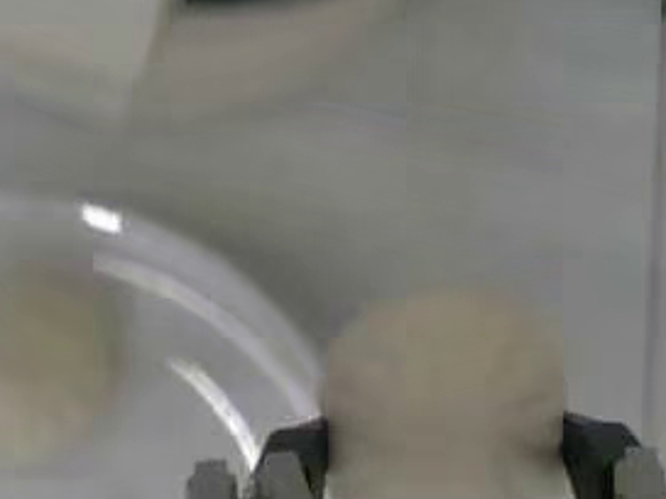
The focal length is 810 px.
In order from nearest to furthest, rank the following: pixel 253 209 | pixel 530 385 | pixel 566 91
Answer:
pixel 530 385
pixel 253 209
pixel 566 91

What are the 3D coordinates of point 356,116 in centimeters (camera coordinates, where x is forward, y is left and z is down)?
(43.5, -1.3, -7.1)

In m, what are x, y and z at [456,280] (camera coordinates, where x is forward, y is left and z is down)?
(0.432, -0.067, 0.017)

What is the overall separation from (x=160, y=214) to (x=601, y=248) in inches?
9.53

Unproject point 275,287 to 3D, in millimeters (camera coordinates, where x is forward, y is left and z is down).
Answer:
(412, 28, 19)

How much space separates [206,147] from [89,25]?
0.202 metres

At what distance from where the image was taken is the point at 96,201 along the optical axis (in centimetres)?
39.3

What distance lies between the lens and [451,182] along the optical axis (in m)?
0.439

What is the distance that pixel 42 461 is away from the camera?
37.6cm

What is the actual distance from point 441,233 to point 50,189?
0.197 m

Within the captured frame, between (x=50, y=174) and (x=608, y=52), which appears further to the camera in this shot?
(x=608, y=52)

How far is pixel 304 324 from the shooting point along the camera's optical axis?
1.349 ft

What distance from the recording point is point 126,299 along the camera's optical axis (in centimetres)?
38.5

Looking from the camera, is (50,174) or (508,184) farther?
(508,184)

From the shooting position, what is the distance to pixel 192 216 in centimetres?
40.9

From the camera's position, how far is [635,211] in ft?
1.499

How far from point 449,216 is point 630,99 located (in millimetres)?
139

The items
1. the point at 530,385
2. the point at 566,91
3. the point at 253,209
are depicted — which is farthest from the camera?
the point at 566,91

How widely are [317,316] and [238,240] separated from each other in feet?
0.180

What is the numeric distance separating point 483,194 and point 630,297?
10.5cm

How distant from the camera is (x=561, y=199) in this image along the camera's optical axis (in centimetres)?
45.0

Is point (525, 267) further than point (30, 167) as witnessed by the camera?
Yes

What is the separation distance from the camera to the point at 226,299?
1.264 feet
